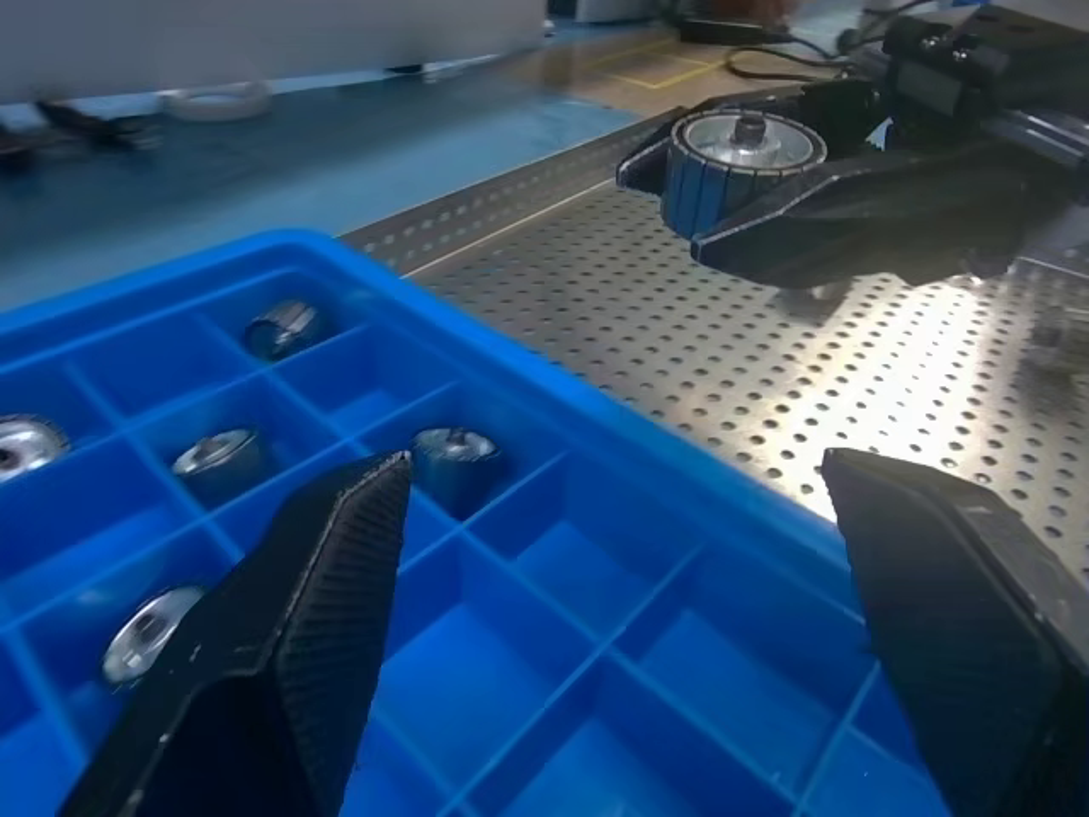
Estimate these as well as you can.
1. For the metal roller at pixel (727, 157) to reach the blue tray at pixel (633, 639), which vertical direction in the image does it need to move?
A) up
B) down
B
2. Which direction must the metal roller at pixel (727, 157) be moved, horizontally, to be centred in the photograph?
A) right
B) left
B
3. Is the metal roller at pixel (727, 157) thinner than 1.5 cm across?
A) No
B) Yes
A
